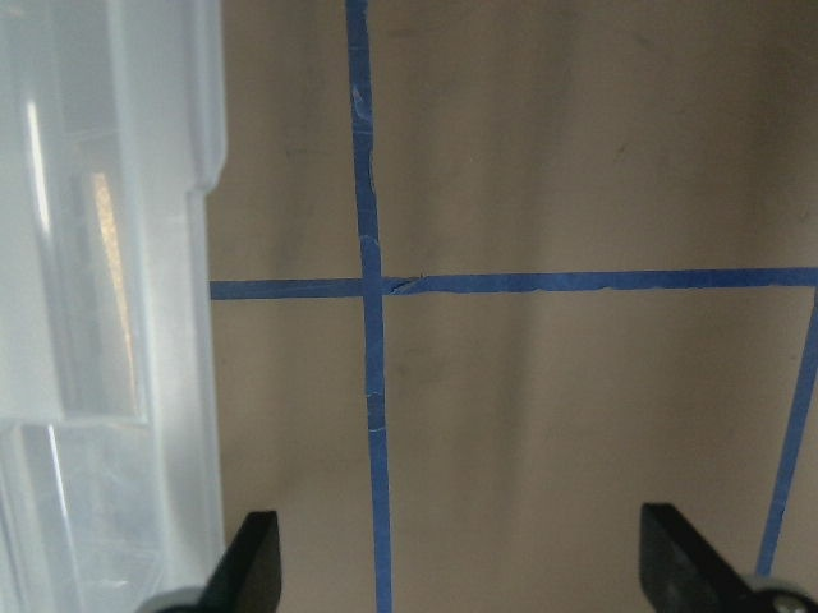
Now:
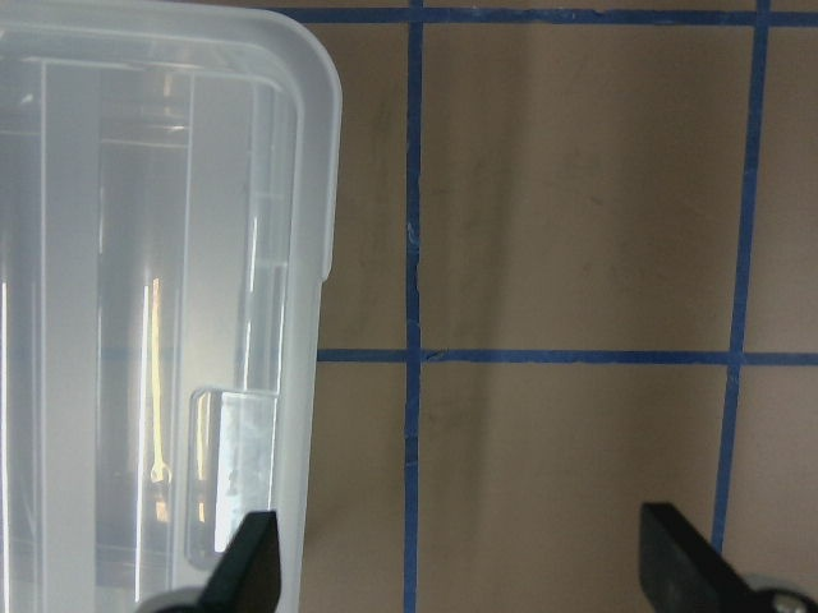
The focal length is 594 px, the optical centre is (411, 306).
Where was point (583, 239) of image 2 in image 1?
[621, 105]
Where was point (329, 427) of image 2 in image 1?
[260, 386]
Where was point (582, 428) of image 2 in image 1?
[608, 377]
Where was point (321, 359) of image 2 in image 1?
[237, 296]
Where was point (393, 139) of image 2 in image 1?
out of view
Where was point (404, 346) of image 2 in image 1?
[358, 274]
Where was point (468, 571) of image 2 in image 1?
[456, 556]
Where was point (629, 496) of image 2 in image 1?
[668, 460]
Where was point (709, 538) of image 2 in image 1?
[768, 507]
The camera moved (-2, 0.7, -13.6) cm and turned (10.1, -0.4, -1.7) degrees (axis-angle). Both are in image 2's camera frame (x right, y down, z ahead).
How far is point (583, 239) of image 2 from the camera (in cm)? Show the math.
Match in image 1: (621, 105)
Lens distortion: small
Corrected for the turn = (621, 105) rotated by (-10.1, 0.4, 1.7) degrees = (621, 222)
Disparity in x = 621 - 583 = 38 px
Pixels from centre = 621 - 411 = 210 px
Depth = (focal length × move right - pixels from centre × move ahead) / disparity = (594 × (-2) - 210 × (-13.6)) / 38 = (-1188 - (-2856)) / 38 = 1668 / 38 = 43.9 cm
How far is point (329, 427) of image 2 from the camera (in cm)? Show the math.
Match in image 1: (260, 386)
Lens distortion: small
Corrected for the turn = (260, 386) rotated by (-10.1, 0.4, 1.7) degrees = (254, 491)
Disparity in x = 254 - 329 = -75 px
Pixels from centre = 254 - 411 = -157 px
Depth = (focal length × move right - pixels from centre × move ahead) / disparity = (594 × (-2) - (-157) × (-13.6)) / (-75) = (-1188 - 2135.2) / (-75) = -3323.2 / (-75) = 44.3 cm
